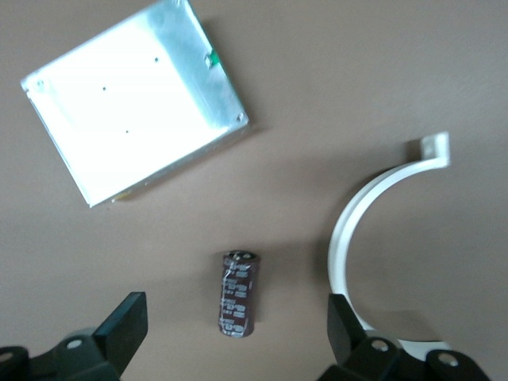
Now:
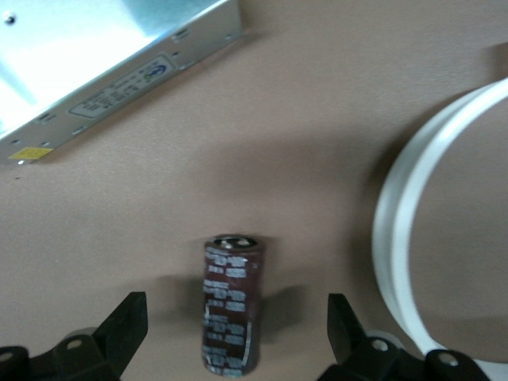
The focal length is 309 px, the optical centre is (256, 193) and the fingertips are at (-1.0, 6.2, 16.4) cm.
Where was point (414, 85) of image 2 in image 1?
[358, 161]
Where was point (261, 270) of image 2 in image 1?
[257, 272]
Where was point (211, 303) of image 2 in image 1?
[226, 292]
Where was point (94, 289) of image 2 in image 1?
[150, 280]
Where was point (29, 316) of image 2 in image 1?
[108, 296]
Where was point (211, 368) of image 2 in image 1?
[224, 331]
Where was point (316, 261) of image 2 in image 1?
[292, 264]
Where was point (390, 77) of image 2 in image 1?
[342, 156]
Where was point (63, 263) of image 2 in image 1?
[132, 264]
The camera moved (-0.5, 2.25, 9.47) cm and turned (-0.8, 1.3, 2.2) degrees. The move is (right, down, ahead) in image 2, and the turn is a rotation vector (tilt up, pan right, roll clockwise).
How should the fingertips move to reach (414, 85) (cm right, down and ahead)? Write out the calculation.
Match in image 1: (358, 161)
Lens distortion: small
With the camera's turn undone = (358, 161) rotated by (0.8, -1.3, -2.2) degrees = (349, 153)
Parallax in y = 153 − 85 = 68 px
Pixels from centre = 153 − 193 = -40 px
Depth = (focal length × move down − pixels from centre × move ahead) / parallax = (309 × 2.25 − (-40) × 9.47) / 68 = (695.25 − (-378.8)) / 68 = 1074.05 / 68 = 15.8 cm
Right of the camera = (x − centre x) × depth / focal length = (414 − 256) × 15.8 / 309 = 8.1 cm
Down from the camera = (y − centre y) × depth / focal length = (85 − 193) × 15.8 / 309 = -5.5 cm
Offset = (right, down, depth) − fingertips = (8.1, -5.5, 15.8) − (-1.0, 6.2, 16.4) = (9.1, -11.7, -0.6) cm
Would the fingertips close on that exact spot? no
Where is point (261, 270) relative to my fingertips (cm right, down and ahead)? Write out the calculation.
Match in image 1: (257, 272)
Lens distortion: small
With the camera's turn undone = (257, 272) rotated by (0.8, -1.3, -2.2) degrees = (253, 267)
Parallax in x = 253 − 261 = -8 px, too small to triangulate
Estimated depth ≈ 14.5 cm
Right of the camera = (x − centre x) × depth / focal length = (261 − 256) × 14.5 / 309 = 0.2 cm
Down from the camera = (y − centre y) × depth / focal length = (270 − 193) × 14.5 / 309 = 3.6 cm
Offset = (right, down, depth) − fingertips = (0.2, 3.6, 14.5) − (-1.0, 6.2, 16.4) = (1.2, -2.6, -1.9) cm
Would the fingertips close on that exact spot? no
